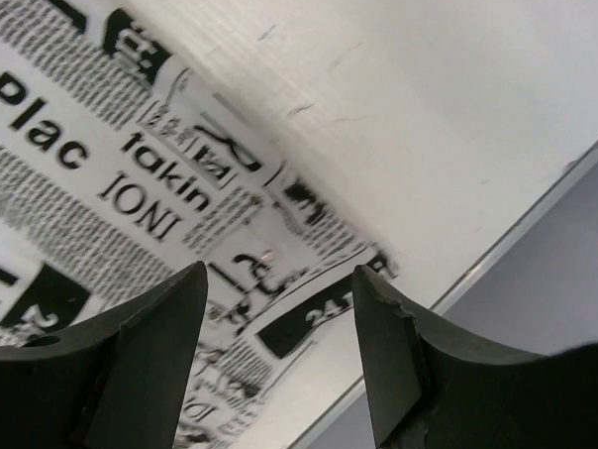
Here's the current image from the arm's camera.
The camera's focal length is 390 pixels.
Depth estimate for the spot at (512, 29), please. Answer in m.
0.227 metres

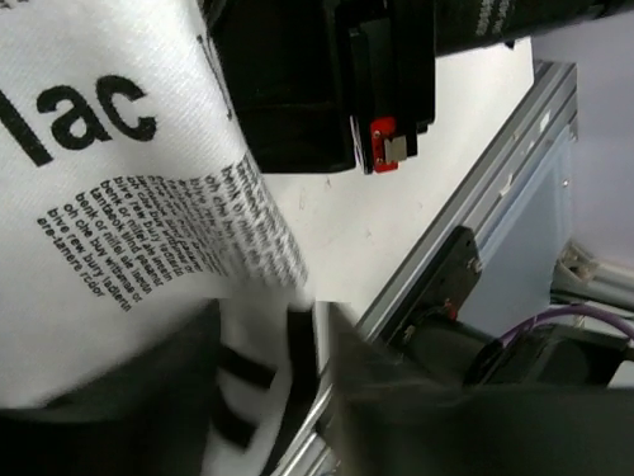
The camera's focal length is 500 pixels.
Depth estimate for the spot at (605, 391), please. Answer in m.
0.035 metres

